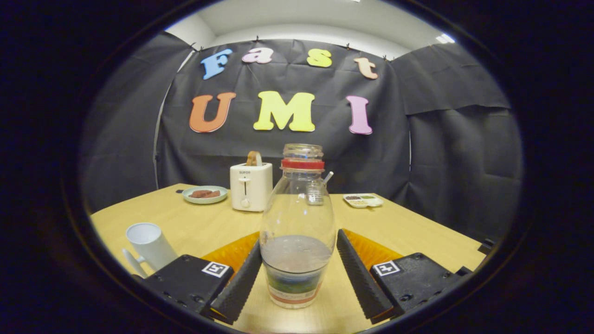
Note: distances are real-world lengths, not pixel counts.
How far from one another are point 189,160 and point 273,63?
3.015ft

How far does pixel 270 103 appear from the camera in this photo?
31.05 inches

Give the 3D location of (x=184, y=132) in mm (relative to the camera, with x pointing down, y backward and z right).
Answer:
(-294, -734, -750)

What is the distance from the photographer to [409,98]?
2.596 ft

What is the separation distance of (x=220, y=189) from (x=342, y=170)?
0.649m

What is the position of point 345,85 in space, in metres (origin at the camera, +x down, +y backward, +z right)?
(-0.672, -0.834, 0.299)

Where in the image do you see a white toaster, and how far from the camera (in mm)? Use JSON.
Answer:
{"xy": [251, 186], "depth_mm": 437}

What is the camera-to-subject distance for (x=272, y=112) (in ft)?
2.599

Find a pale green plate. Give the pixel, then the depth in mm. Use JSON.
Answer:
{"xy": [205, 195], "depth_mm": 541}

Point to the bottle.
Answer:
(297, 218)

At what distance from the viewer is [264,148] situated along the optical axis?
79.1 centimetres

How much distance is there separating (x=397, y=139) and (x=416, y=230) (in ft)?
2.601

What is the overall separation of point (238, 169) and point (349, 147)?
645mm

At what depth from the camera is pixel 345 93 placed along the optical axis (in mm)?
834

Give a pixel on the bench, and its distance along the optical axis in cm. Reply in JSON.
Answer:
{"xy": [195, 222], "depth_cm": 31.6}

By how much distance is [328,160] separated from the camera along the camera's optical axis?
0.833 metres

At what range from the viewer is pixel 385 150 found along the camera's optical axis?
2.885 feet

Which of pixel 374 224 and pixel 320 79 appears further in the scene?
pixel 320 79

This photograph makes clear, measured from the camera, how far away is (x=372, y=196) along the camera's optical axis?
640 mm

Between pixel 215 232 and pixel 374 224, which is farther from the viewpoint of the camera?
pixel 374 224

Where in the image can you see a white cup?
(149, 244)

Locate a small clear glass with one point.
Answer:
(315,192)

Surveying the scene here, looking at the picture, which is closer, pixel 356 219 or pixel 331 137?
pixel 356 219
